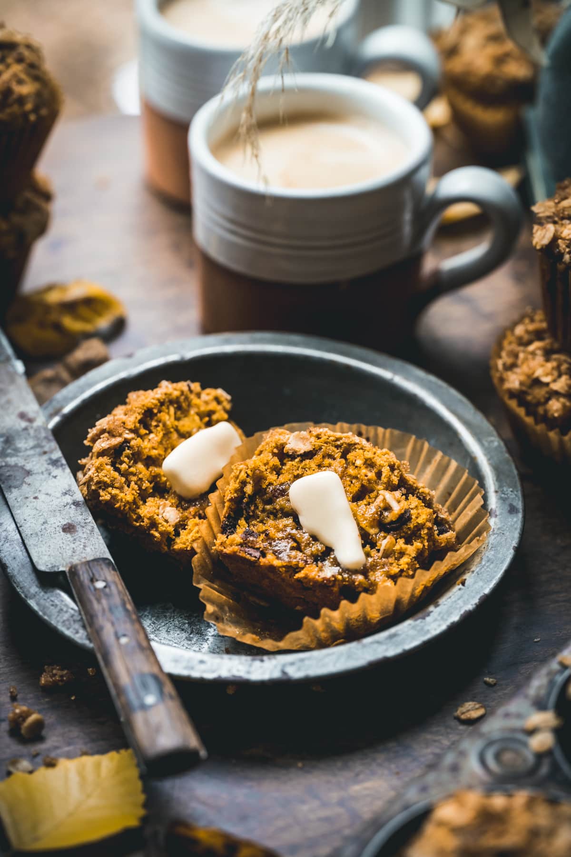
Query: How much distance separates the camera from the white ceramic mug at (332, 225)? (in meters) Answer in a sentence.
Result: As far as I can tell, the white ceramic mug at (332, 225) is 0.464 meters from the camera.
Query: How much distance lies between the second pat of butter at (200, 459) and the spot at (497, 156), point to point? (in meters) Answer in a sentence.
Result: The distance from the second pat of butter at (200, 459) to the spot at (497, 156) is 0.260 meters.
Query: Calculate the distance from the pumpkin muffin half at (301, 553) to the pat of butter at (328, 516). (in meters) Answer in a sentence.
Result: Going straight from the pumpkin muffin half at (301, 553) to the pat of butter at (328, 516) covers 0.013 meters.
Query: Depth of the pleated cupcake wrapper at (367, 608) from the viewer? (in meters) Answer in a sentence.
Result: Seen from the camera, the pleated cupcake wrapper at (367, 608) lies at a depth of 0.376 meters.
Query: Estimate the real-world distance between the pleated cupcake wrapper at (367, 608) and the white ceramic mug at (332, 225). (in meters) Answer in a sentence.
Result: The real-world distance between the pleated cupcake wrapper at (367, 608) and the white ceramic mug at (332, 225) is approximately 0.146 meters.
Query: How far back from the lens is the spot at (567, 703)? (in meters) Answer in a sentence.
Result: The spot at (567, 703) appears at a camera distance of 0.353 meters.
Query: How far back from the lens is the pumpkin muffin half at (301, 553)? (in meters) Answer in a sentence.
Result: The depth of the pumpkin muffin half at (301, 553) is 0.386 meters.
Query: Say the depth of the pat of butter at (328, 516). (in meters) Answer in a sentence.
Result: The camera is separated from the pat of butter at (328, 516) by 0.389 meters.
